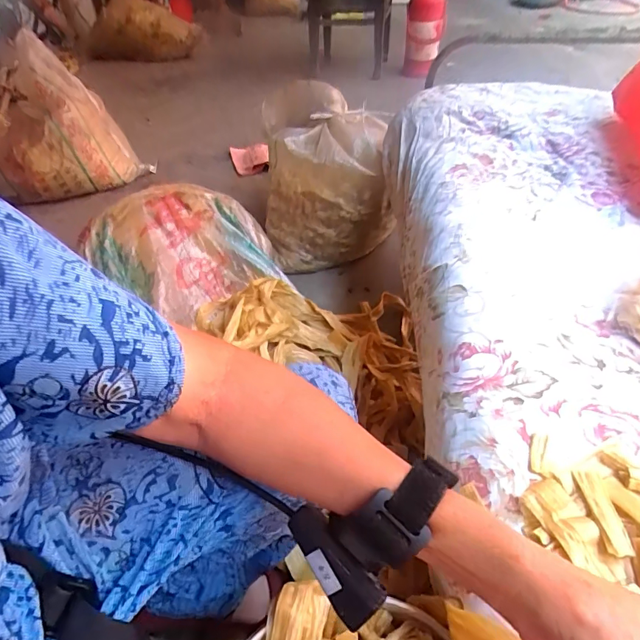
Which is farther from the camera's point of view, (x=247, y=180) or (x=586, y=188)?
(x=247, y=180)

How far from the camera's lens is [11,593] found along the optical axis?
270 mm

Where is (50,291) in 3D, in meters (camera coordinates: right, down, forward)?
(-0.114, -0.012, 0.182)

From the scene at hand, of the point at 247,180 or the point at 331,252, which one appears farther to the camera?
the point at 247,180

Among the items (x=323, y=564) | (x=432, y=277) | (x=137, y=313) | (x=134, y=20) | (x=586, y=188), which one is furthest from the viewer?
(x=134, y=20)

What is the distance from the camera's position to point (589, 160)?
28.17 inches

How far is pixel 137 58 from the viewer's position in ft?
6.427

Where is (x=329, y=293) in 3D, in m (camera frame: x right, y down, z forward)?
(0.023, -0.065, 1.069)

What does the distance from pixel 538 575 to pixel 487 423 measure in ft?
0.654

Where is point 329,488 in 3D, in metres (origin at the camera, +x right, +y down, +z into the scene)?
(0.005, 0.097, 0.250)

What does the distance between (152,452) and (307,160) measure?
30.92 inches

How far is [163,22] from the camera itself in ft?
6.455

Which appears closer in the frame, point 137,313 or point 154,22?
point 137,313

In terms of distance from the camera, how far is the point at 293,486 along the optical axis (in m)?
0.266

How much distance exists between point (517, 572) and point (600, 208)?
1.985 ft

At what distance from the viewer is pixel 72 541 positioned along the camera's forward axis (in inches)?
11.69

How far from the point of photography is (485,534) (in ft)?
0.713

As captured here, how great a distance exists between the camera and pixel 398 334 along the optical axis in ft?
3.165

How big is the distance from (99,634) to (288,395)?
0.655 feet

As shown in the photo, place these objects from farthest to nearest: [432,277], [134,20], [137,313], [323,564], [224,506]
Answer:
[134,20]
[432,277]
[224,506]
[323,564]
[137,313]

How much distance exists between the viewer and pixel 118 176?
129.8 cm

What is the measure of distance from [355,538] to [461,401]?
0.217 m

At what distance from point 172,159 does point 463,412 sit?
1349 millimetres
